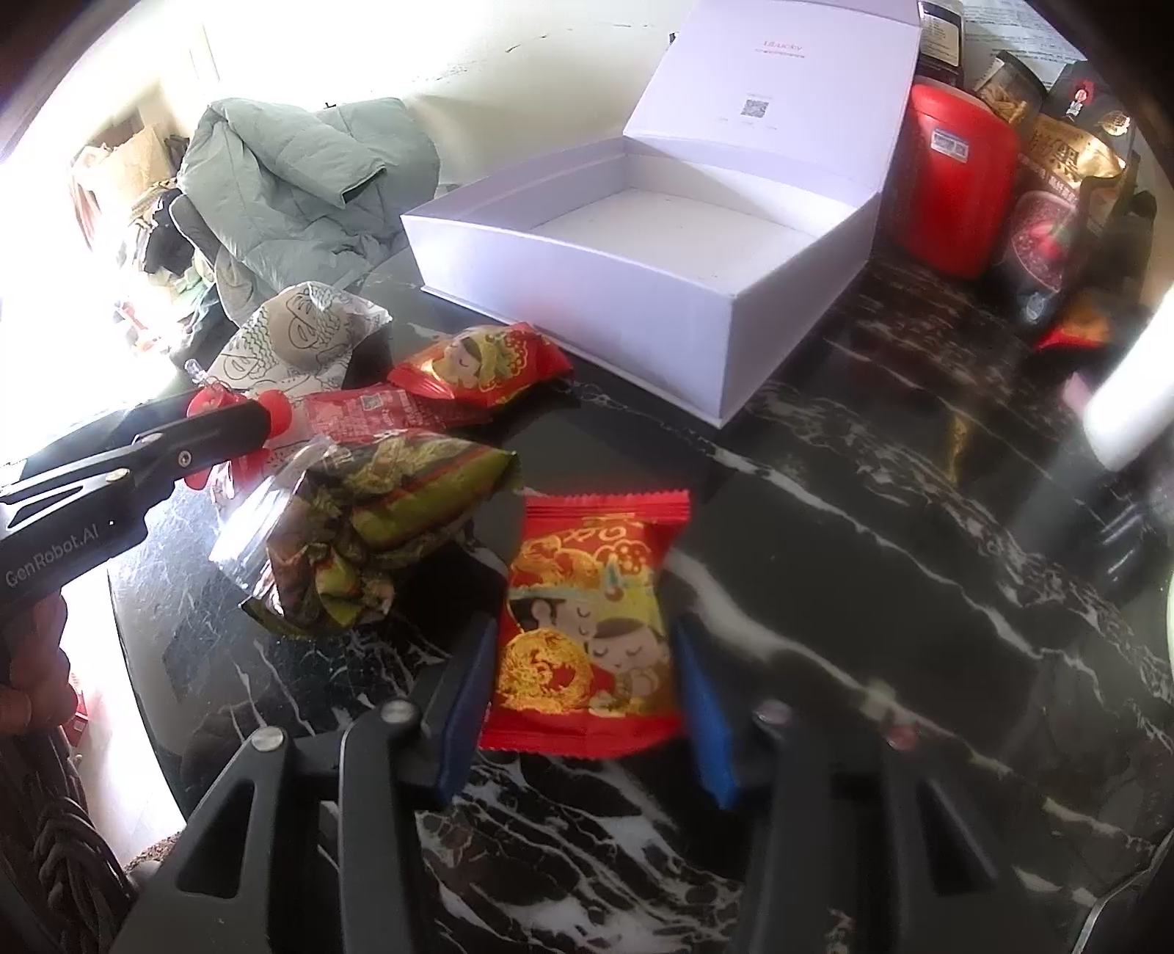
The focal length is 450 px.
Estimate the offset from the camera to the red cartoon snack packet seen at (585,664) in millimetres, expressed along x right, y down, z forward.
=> (1, 37, 104)
